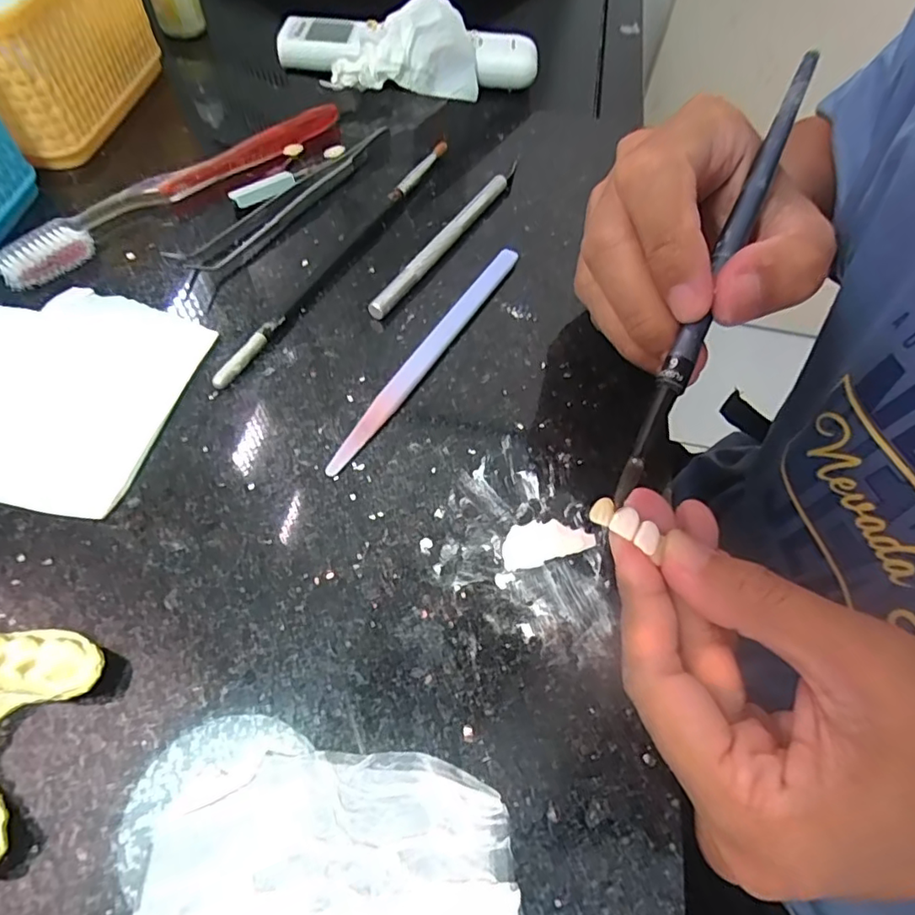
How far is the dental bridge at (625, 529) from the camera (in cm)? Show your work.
Opposite edges: (594, 504), (663, 549)
True size across the line of sight ≈ 2.4 cm
Size in pixels = √((663 − 594)² + (549 − 504)²) = 82 px
Focal length ≈ 550 px
Distance from the camera = focal length × true size / size in pixels = 550 × 2.4 / 82 = 16.1 cm
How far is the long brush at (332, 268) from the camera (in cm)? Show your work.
Opposite edges: (446, 149), (214, 390)
True size across the line of sight ≈ 15.6 cm
Size in pixels = √((446 − 214)² + (390 − 149)²) = 335 px
Distance from the camera = focal length × true size / size in pixels = 550 × 15.6 / 335 = 25.6 cm
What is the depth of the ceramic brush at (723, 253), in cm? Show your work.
Opposite edges: (818, 51), (617, 505)
True size across the line of sight ≈ 15.3 cm
Size in pixels = √((818 − 617)² + (505 − 51)²) = 497 px
Distance from the camera = focal length × true size / size in pixels = 550 × 15.3 / 497 = 16.9 cm
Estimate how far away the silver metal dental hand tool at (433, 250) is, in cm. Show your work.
Opposite edges: (516, 164), (371, 317)
True size across the line of sight ≈ 10.2 cm
Size in pixels = √((516 − 371)² + (317 − 164)²) = 211 px
Distance from the camera = focal length × true size / size in pixels = 550 × 10.2 / 211 = 26.6 cm
